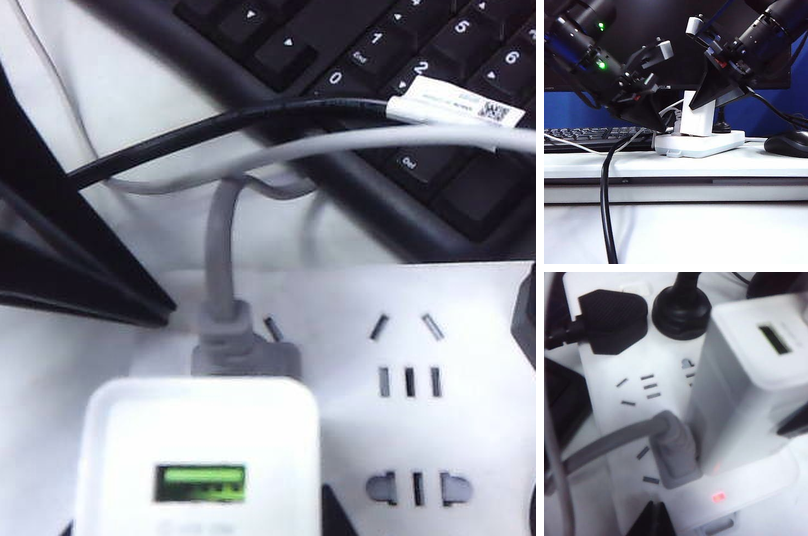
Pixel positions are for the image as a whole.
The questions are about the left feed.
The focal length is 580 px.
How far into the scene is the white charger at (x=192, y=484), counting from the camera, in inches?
3 inches.
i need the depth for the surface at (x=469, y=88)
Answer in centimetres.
18 centimetres.
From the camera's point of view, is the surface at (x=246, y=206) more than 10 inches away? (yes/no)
No.
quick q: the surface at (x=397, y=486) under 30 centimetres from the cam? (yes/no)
Yes.
